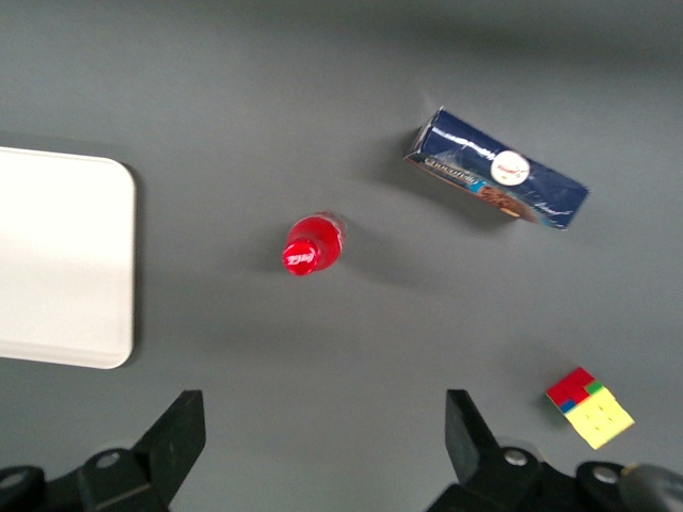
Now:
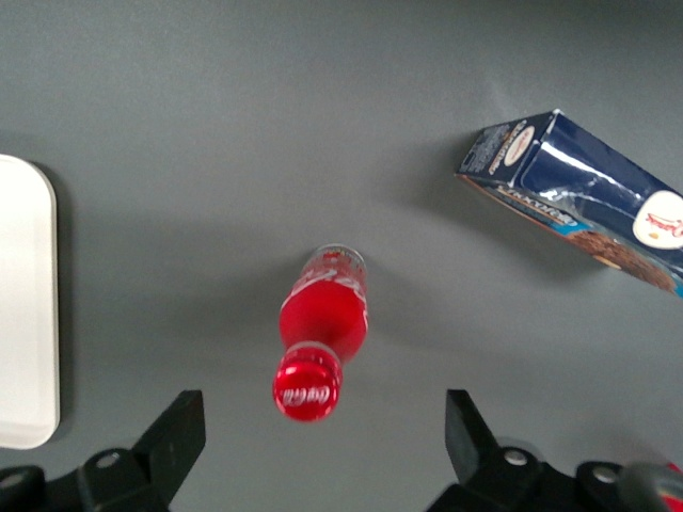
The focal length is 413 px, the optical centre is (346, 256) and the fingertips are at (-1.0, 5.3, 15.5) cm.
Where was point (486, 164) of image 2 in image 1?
[417, 147]
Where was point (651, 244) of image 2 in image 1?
[503, 183]
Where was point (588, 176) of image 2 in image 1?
[461, 144]
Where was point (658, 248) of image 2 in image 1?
[508, 184]
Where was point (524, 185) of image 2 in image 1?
[425, 151]
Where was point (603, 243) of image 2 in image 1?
[497, 195]
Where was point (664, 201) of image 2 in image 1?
[507, 156]
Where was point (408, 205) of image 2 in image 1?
[372, 181]
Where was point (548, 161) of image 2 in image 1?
[436, 137]
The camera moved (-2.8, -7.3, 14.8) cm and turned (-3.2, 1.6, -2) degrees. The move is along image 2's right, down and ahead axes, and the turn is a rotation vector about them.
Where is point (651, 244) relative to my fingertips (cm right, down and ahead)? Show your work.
In image 1: (503, 183)
Lens distortion: small
With the camera's turn undone = (503, 183) rotated by (3.2, -1.6, 2) degrees = (494, 165)
Disparity in x = 494 − 651 = -157 px
Pixels from centre = 494 − 346 = 148 px
Depth = (focal length × move right − pixels from centre × move ahead) / disparity = (413 × (-2.8) − 148 × 14.8) / (-157) = (-1156.4 − 2190.4) / (-157) = -3346.8 / (-157) = 21.3 cm
Right of the camera ≈ 16.0 cm
Down from the camera ≈ -0.6 cm
Offset = (right, down, depth) − fingertips = (16.0, -0.6, 21.3) − (-1.0, 5.3, 15.5) = (17.0, -5.9, 5.8) cm
Between the fingers? no
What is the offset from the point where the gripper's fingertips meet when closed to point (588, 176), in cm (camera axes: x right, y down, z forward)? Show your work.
In image 1: (461, 144)
Lens distortion: small
With the camera's turn undone = (461, 144) rotated by (3.2, -1.6, 2) degrees = (455, 124)
Disparity in x = 455 − 588 = -133 px
Pixels from centre = 455 − 346 = 109 px
Depth = (focal length × move right − pixels from centre × move ahead) / disparity = (413 × (-2.8) − 109 × 14.8) / (-133) = (-1156.4 − 1613.2) / (-133) = -2769.6 / (-133) = 20.8 cm
Right of the camera = (x − centre x) × depth / focal length = (588 − 346) × 20.8 / 413 = 12.2 cm
Down from the camera = (y − centre y) × depth / focal length = (176 − 256) × 20.8 / 413 = -4.0 cm
Offset = (right, down, depth) − fingertips = (12.2, -4.0, 20.8) − (-1.0, 5.3, 15.5) = (13.2, -9.3, 5.3) cm
Between the fingers? no
